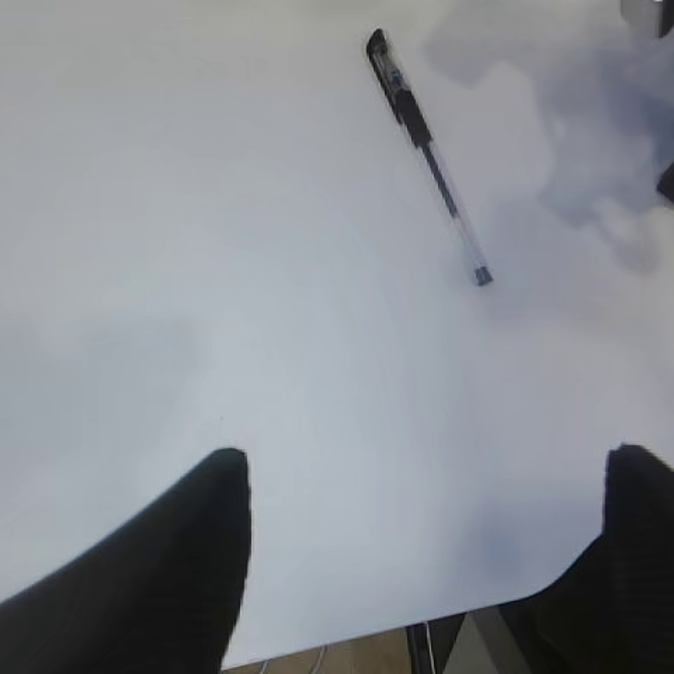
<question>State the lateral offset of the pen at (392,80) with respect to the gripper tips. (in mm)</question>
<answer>17 mm left</answer>
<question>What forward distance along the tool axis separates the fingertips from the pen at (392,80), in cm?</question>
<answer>about 29.3 cm</answer>
